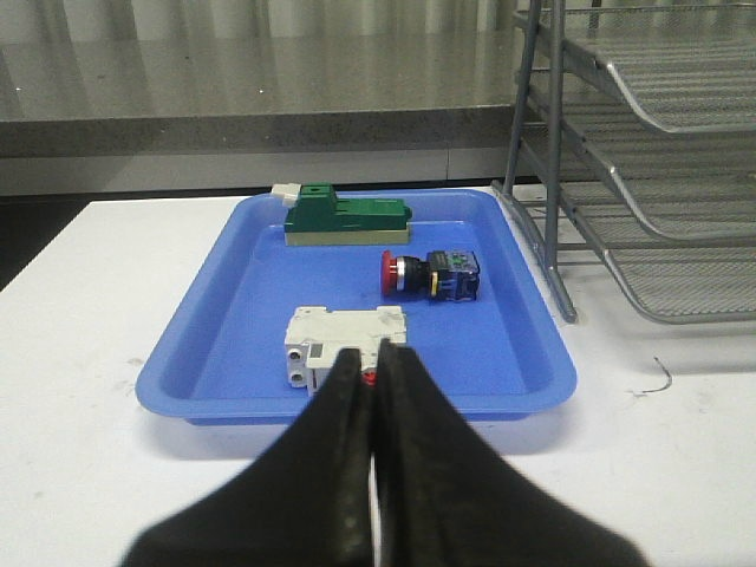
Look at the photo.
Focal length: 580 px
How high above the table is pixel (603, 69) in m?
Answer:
Its height is 0.179 m.
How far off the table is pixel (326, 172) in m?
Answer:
It's 0.020 m up.
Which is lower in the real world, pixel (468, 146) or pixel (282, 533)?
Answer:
It's pixel (468, 146).
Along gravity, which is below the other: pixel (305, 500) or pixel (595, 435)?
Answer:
It's pixel (595, 435).
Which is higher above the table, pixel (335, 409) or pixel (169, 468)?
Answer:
Pixel (335, 409) is higher.
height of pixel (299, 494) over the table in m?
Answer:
Its height is 0.199 m.
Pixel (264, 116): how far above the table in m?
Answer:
Its height is 0.091 m.
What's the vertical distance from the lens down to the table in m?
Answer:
It's 0.254 m up.
